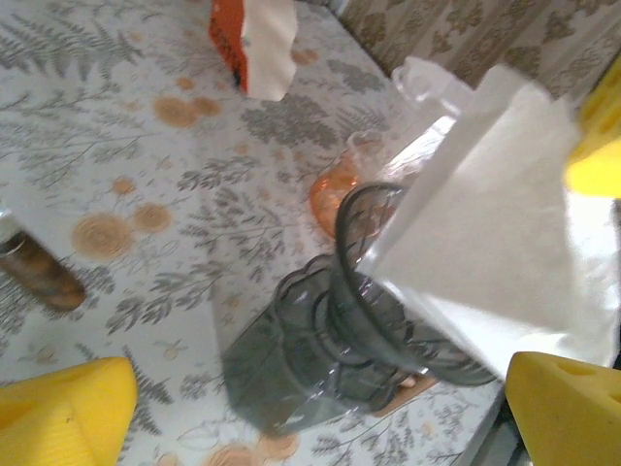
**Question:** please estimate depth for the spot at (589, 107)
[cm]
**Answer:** 14.8 centimetres

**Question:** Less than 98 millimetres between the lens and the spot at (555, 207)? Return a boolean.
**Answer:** false

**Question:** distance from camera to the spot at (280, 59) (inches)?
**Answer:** 17.8 inches

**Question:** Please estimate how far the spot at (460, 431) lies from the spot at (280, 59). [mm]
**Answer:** 443 millimetres

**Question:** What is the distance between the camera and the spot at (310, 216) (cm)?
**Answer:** 41.2 centimetres

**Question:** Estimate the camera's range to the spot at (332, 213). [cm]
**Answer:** 43.0 centimetres

